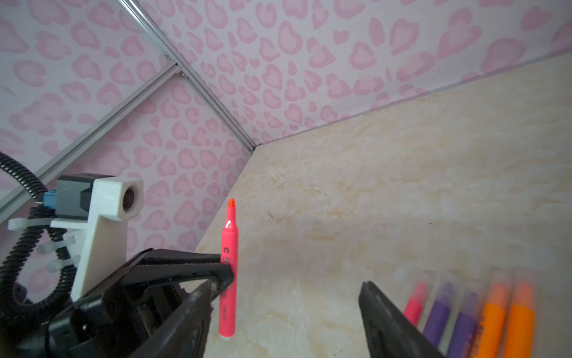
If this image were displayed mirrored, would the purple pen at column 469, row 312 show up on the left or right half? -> Left
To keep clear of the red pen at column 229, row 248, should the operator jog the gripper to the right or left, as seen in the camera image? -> Right
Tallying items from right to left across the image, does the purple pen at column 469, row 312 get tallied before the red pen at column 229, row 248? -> Yes
